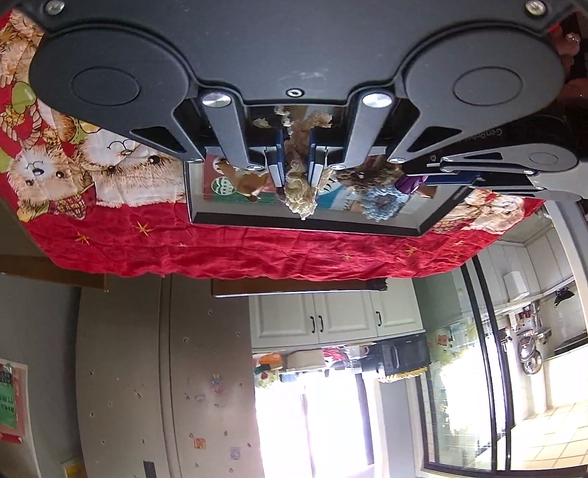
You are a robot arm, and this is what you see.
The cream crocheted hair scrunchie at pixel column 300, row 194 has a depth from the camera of 0.14 m.
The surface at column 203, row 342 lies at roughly 1.18 m from the camera.
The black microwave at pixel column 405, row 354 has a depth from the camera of 1.83 m.
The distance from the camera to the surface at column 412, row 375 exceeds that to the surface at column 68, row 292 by 0.79 m.
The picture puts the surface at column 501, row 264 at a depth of 2.31 m.
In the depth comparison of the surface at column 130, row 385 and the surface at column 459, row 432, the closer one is the surface at column 130, row 385.
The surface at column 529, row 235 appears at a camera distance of 2.55 m.
